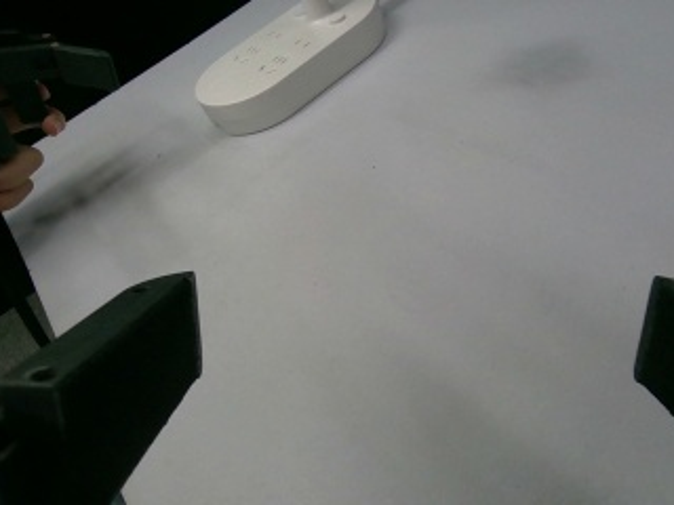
> Need depth of the point at (93, 455) from the camera. Measure in inches.
Approximately 2.5 inches.
> Give the 3D distance separating the point at (9, 205) and the point at (498, 423). Measure in inches.
Approximately 14.4 inches.
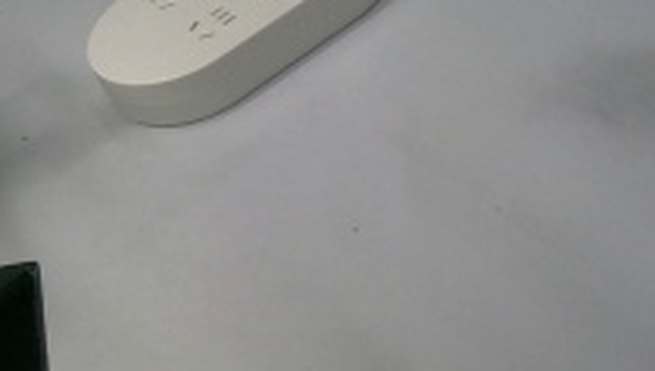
> Need depth of the point at (612, 303) from the camera. Measure in inches.
Approximately 9.2 inches.
> Give the 3D distance separating the point at (310, 244) and the point at (176, 204). Measure in inches.
Approximately 2.9 inches.
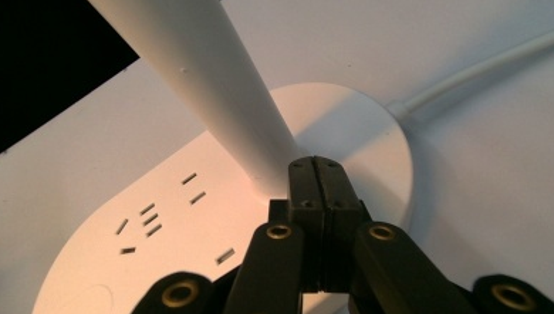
> Need depth of the point at (2, 193) from the camera. Measure in inches.
Approximately 10.0 inches.
> Give the 3D distance separating the point at (487, 53) and the point at (164, 34). Measure in inches.
Approximately 6.7 inches.
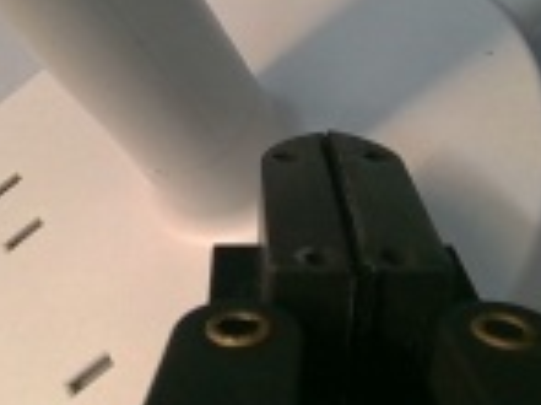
> Need depth of the point at (138, 336) from the camera. Measure in inches.
Approximately 4.9 inches.
> Give the 3D distance separating the point at (373, 5) and the point at (138, 336). Measure in inches.
Approximately 2.7 inches.
